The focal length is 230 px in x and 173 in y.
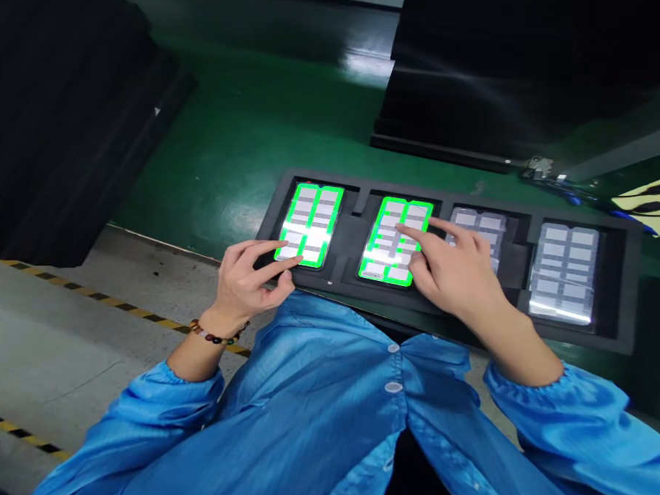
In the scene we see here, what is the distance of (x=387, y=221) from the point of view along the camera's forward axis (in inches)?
13.16

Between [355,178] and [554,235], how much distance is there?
0.954 feet

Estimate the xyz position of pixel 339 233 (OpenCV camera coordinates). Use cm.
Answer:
(1.3, -2.8, 33.9)

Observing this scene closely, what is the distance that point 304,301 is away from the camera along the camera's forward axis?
50.7cm

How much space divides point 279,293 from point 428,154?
13.57 inches

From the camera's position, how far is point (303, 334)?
0.436 metres

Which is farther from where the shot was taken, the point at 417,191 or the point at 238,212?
the point at 238,212

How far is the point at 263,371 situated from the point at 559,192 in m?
0.597

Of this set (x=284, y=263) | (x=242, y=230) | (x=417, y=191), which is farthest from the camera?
(x=242, y=230)

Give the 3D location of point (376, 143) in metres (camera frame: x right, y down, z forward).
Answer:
(0.071, -0.214, 0.352)

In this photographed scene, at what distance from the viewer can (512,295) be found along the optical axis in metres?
0.314

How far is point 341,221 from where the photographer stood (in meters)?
0.341

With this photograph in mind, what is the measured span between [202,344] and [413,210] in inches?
14.62

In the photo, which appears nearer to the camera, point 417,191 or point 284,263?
point 284,263

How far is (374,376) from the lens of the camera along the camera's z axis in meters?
0.286

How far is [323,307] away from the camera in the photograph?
1.584 ft

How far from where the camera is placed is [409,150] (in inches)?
13.75

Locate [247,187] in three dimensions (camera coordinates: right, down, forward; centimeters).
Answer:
(-13.9, -13.3, 37.0)

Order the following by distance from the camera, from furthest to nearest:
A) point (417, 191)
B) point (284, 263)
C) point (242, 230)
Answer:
point (242, 230)
point (417, 191)
point (284, 263)

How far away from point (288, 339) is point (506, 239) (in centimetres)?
42.3

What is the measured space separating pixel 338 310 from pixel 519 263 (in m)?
0.312

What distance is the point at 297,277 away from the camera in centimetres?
31.0

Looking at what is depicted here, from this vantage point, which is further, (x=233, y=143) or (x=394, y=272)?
(x=233, y=143)
